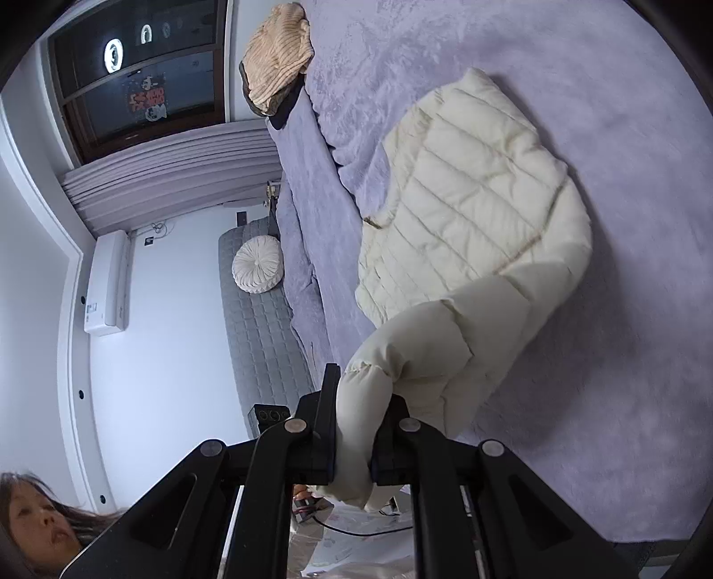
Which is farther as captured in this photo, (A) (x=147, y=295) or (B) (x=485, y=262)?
(A) (x=147, y=295)

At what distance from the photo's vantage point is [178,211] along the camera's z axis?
1998 millimetres

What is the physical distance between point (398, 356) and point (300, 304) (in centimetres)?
129.4

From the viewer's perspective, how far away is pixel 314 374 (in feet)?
4.399

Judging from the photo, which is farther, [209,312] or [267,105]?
[209,312]

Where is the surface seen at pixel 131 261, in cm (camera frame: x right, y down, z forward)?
(-190.4, -36.4, 180.5)

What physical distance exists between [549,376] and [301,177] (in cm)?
93.9

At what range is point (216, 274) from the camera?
74.26 inches

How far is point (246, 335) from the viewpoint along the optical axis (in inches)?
61.32

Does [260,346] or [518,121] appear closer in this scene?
[518,121]

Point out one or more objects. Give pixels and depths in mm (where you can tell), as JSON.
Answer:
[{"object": "tan knitted garment", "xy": [279, 54]}, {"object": "round white cushion", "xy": [257, 270], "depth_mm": 1576}, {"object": "grey quilted bench", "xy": [263, 321], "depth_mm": 1584}]

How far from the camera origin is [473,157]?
0.210m

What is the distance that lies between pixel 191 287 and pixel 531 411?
83.30 inches

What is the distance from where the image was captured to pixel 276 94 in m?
0.789

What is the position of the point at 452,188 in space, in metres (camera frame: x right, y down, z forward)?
(0.102, -0.115, 0.245)

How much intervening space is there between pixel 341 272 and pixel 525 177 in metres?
0.537

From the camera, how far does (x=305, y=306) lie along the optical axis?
4.171 feet

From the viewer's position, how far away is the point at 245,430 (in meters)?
1.466
